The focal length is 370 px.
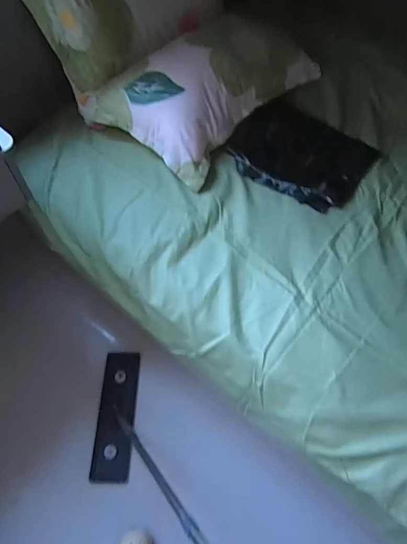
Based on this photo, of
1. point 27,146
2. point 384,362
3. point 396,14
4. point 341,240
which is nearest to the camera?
point 384,362

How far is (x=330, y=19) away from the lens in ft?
4.117

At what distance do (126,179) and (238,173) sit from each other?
0.312 metres

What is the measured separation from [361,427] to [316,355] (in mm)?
175

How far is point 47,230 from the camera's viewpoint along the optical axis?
1.060 metres

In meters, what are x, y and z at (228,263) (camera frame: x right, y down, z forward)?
(0.063, -0.021, 0.935)

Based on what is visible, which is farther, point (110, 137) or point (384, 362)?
point (110, 137)

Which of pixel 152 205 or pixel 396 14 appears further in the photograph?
pixel 396 14

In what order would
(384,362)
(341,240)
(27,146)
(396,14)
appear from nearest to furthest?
(384,362) → (341,240) → (27,146) → (396,14)

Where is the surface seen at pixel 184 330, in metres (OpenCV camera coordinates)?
(-0.048, 0.147, 0.926)

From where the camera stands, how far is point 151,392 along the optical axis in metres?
1.238

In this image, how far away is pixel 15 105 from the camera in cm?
100.8

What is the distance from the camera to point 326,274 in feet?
2.957

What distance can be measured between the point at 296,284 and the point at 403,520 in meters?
0.527

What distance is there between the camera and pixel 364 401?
0.799 m

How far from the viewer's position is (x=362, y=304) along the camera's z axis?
86.8 centimetres

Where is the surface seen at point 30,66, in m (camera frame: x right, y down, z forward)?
(-0.464, -0.549, 0.982)

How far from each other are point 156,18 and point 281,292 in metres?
0.869

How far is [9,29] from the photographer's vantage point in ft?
2.997

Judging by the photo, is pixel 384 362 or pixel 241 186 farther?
pixel 241 186

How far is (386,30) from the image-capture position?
4.050ft

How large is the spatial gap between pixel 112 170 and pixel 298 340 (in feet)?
2.166

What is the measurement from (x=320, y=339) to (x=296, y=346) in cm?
5.4
